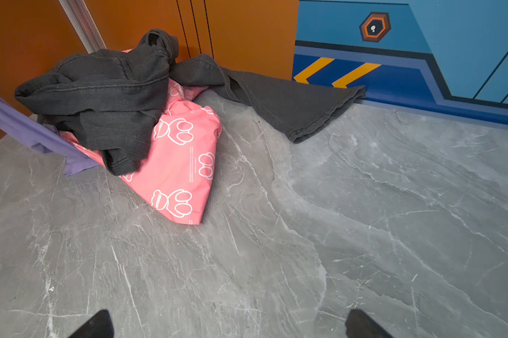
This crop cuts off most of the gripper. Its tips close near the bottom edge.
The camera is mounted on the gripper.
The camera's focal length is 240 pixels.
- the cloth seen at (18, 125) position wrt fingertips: 299 millimeters left, 9 millimeters up and 280 millimeters forward.
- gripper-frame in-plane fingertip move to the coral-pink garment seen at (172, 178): 83 millimeters left and 63 millimeters down.
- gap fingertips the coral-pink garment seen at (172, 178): 285 millimeters.
